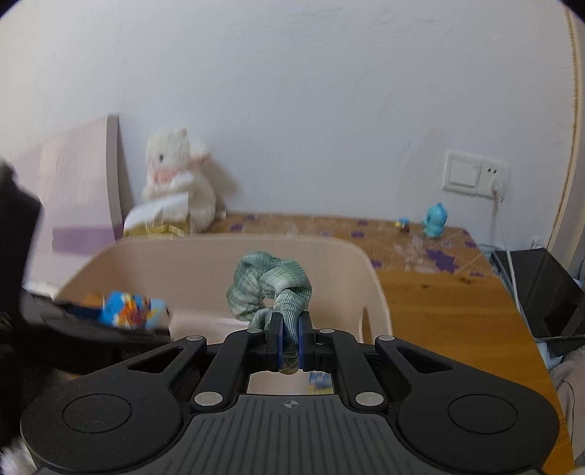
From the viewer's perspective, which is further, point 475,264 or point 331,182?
point 331,182

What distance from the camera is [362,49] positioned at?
402 mm

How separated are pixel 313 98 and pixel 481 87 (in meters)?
0.368

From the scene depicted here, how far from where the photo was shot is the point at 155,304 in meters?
0.218

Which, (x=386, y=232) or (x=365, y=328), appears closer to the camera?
(x=365, y=328)

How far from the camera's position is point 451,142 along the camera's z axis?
18.35 inches

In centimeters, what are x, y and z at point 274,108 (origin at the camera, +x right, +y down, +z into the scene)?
(-3.8, -30.3, 49.5)

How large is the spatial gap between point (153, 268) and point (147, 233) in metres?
0.148

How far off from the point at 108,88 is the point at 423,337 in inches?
34.06

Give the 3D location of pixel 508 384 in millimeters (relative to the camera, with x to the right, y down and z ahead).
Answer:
(58, 34, 50)

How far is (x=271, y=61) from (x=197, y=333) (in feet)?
1.664

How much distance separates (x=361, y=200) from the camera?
0.571 meters

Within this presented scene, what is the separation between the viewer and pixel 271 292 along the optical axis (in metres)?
0.150

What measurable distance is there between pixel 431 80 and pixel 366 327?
50.0cm

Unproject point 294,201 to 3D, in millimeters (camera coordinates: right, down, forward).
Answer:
(4, -125, 597)

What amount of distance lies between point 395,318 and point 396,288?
0.212ft

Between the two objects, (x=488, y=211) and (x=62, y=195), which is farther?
(x=62, y=195)

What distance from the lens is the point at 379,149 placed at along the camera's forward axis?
19.94 inches

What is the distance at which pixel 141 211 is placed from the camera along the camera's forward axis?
43.7cm

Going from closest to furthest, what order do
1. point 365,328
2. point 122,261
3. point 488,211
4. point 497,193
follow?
point 365,328 → point 122,261 → point 497,193 → point 488,211

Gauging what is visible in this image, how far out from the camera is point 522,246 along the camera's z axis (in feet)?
1.772

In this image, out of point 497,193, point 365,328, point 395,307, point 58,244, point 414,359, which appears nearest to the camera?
point 414,359

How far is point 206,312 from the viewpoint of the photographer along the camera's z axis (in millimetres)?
330
